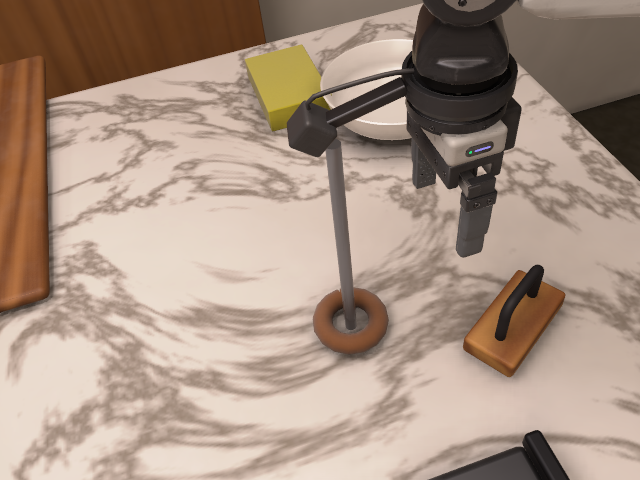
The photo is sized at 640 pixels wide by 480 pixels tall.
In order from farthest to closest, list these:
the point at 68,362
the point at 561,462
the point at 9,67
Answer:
the point at 9,67
the point at 68,362
the point at 561,462

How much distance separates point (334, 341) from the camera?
56.8 centimetres

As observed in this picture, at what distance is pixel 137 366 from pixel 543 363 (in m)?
0.390

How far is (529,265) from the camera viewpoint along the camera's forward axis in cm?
62.8

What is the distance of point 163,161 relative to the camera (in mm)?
796

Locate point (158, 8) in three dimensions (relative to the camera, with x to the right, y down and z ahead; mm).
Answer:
(-343, -492, 1268)

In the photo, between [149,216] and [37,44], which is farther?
[37,44]

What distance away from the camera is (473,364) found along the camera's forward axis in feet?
1.834

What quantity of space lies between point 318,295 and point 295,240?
0.273 feet

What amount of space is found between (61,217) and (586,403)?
24.47 inches

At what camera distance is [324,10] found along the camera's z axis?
160.9 centimetres

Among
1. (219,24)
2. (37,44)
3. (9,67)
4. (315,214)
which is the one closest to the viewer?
(315,214)

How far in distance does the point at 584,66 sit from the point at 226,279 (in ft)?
6.061

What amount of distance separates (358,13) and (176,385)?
134.0 cm

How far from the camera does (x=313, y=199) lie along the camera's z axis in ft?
2.369

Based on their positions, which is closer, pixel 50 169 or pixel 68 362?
pixel 68 362

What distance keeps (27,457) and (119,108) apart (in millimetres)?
523

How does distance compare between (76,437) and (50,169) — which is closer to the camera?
(76,437)

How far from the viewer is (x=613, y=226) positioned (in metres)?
0.651

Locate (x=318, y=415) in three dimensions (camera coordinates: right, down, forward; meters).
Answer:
(-0.001, 0.159, 0.540)

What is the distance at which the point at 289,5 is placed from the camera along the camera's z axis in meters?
1.568

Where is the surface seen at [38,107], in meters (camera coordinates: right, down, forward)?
(-0.413, -0.194, 0.876)

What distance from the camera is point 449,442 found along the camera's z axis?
0.513m
